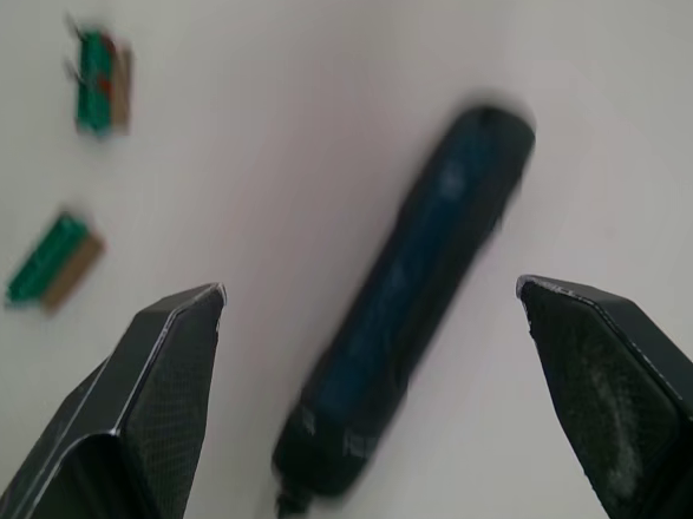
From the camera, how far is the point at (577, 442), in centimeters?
It's roughly 8.1 centimeters from the lens.

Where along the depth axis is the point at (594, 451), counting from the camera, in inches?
The depth is 3.0 inches.

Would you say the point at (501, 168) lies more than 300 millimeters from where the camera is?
no

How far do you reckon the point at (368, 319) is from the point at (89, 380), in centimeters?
12.8 centimeters

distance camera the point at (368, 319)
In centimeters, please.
18.4 centimeters.

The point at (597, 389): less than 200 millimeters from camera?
yes

